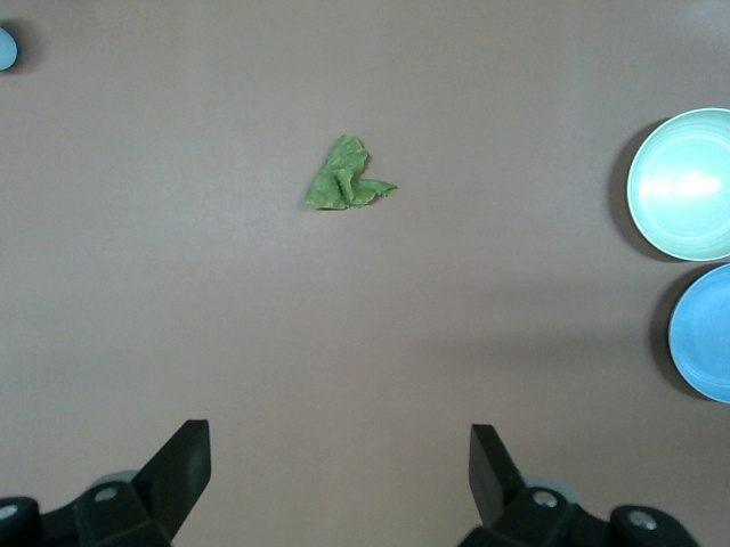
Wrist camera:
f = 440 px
Q1. Distance from the lettuce located at (341, 176) to the spot at pixel (326, 501), in centimeters? Just the number.
A1. 48

Q2. Along the viewing direction, how far away is the lettuce located at (341, 176), in centimeters? Just the number.
A2. 60

Q3. Is the spot at pixel (313, 251) nearer than 100 centimeters to the camera or not?
A3. yep

Q4. From the camera's point of view, is the spot at pixel (71, 364) more than 40 centimeters away?
A4. yep

Q5. In this picture, how far from the camera is the spot at pixel (584, 296), in centimeters? Just the number.
A5. 62

Q6. Based on this photo, what's the distance between the spot at pixel (548, 450) and the spot at pixel (71, 364), in centimeters? Just the number.
A6. 73

